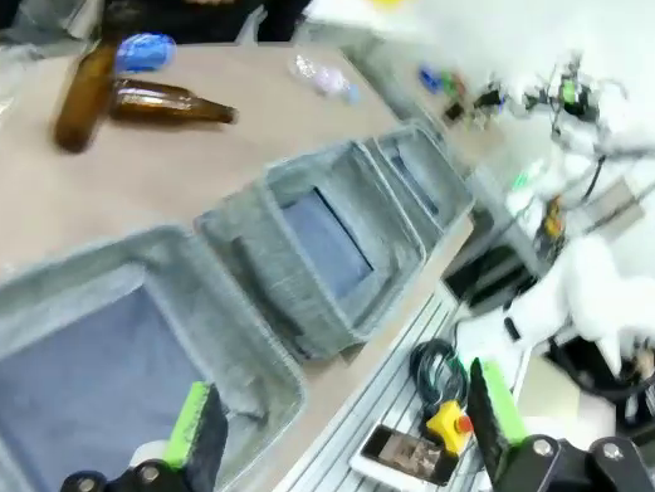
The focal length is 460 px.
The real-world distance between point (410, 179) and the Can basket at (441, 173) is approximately 8.6cm.
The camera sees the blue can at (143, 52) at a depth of 56.9cm.
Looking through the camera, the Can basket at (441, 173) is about 101.3cm away.
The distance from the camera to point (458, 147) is 191.4cm.
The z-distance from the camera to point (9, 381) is 29.5cm.
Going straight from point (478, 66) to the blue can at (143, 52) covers 325.2cm.
